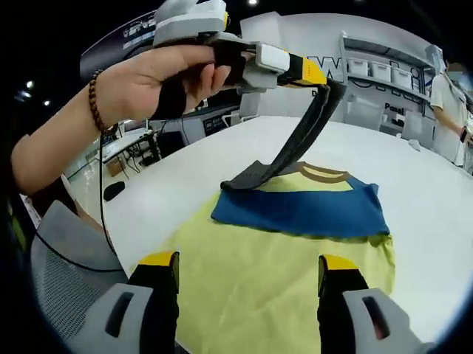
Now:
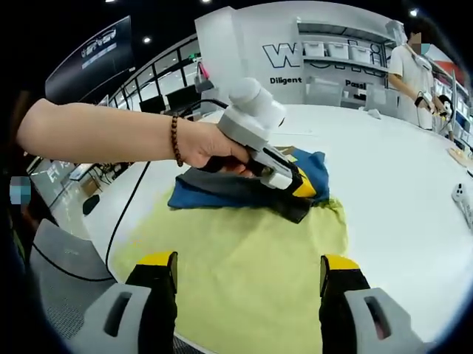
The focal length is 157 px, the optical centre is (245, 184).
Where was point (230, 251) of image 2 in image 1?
[286, 285]
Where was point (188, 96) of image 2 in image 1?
[228, 97]
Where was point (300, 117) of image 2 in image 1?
[347, 138]
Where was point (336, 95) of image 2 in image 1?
[376, 118]
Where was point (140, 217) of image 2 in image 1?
[172, 221]
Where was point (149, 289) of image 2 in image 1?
on the gripper
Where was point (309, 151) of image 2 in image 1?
[363, 181]
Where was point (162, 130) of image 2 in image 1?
moved
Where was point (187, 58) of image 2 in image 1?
hidden
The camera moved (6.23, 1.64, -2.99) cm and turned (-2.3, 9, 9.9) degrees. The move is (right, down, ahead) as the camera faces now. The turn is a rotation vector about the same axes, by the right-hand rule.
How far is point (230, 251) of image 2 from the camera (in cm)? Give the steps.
In image 1: (286, 285)
Lens distortion: too large to triangulate
Depth by eye ≈ 19.5 cm
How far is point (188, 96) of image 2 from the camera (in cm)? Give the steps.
In image 1: (228, 97)
Lens distortion: too large to triangulate
Depth by eye ≈ 293.8 cm
